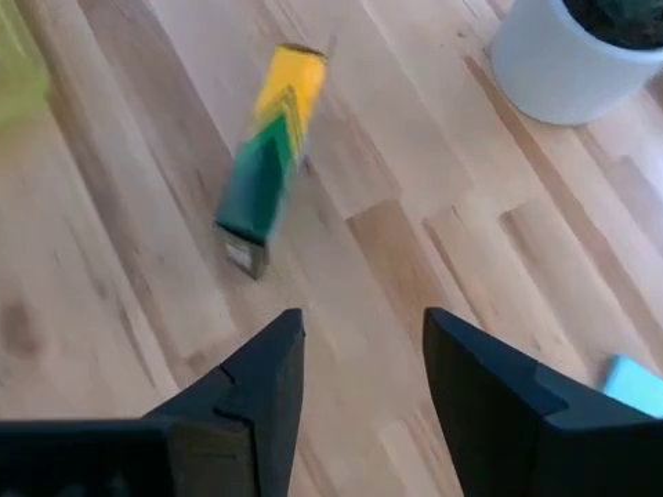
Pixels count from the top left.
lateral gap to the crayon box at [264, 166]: 1.6in left.
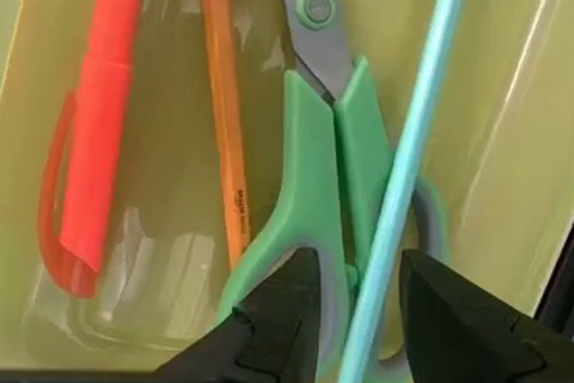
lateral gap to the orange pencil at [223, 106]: 1.5in left.
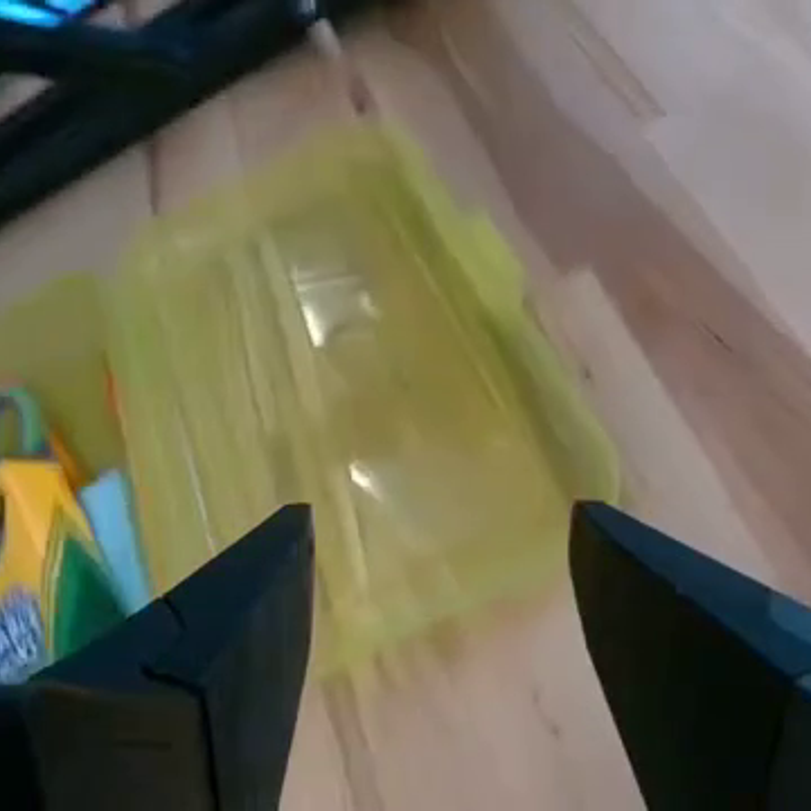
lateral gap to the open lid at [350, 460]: 0.9in left.
